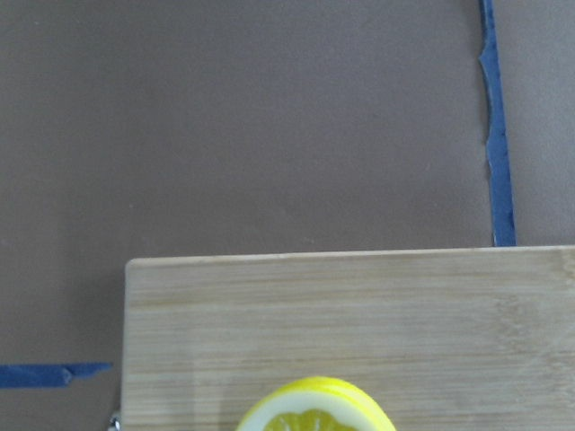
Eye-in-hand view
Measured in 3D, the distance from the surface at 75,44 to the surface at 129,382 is 162 mm.
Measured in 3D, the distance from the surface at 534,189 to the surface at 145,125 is 184 mm.
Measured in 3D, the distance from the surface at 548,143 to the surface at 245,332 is 163 mm.
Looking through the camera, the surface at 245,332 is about 167 mm away.
